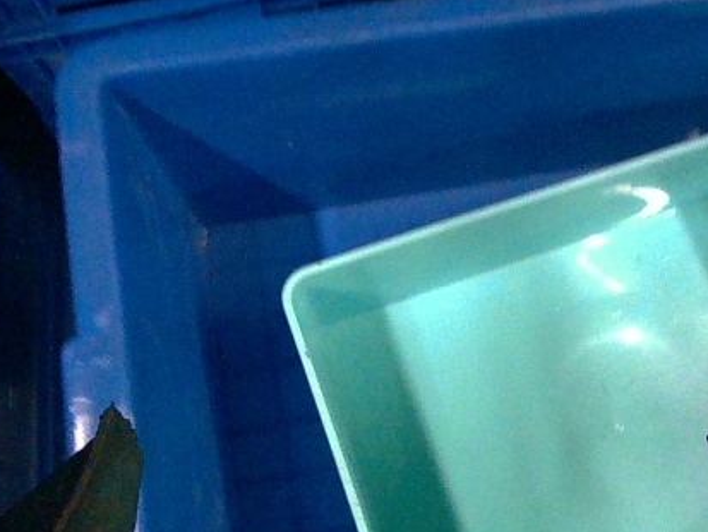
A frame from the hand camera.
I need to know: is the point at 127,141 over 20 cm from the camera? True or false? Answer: true
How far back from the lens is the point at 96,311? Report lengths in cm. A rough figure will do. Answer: 24 cm
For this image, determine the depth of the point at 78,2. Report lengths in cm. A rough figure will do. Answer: 47 cm
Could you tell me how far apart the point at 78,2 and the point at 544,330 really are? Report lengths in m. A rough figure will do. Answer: 0.37 m
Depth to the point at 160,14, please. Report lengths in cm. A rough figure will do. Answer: 48 cm
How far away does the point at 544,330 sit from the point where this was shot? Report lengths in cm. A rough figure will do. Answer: 41 cm
